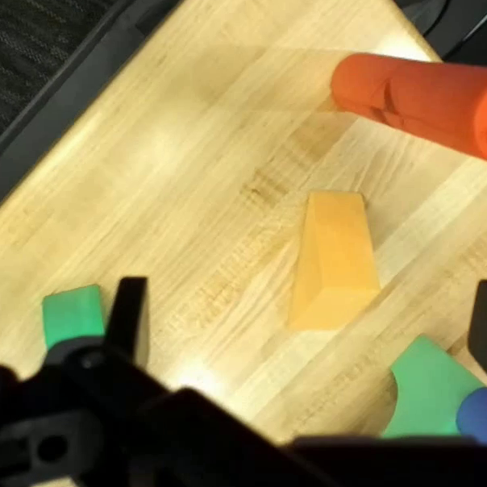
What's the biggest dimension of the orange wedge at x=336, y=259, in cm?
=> ~9.7 cm
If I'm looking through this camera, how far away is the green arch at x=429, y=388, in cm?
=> ~41.1 cm
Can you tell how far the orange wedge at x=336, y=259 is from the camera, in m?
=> ~0.371 m
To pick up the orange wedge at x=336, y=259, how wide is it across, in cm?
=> ~5.4 cm
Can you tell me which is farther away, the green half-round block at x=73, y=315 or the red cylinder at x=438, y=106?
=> The green half-round block
